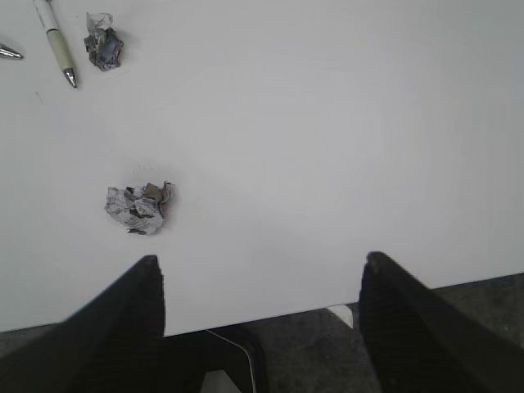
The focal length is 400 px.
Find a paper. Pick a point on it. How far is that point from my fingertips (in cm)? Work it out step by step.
Where the fingertips would meet: pixel (259, 264), depth ≈ 12.1 cm
Paper: pixel (135, 206), depth ≈ 31.1 cm
Forward = object depth - fingertip depth = 31.1 - 12.1 = 19.0 cm
Right of the fingertips ≈ -9.8 cm
Down from the fingertips ≈ -0.5 cm
Distance = sqrt(forward^2 + right^2 + down^2) = sqrt(19.0^2 + (-9.8)^2 + (-0.5)^2) = 21.4 cm
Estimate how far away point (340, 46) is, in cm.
35.5
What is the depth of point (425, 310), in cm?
8.5
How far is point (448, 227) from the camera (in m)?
0.331
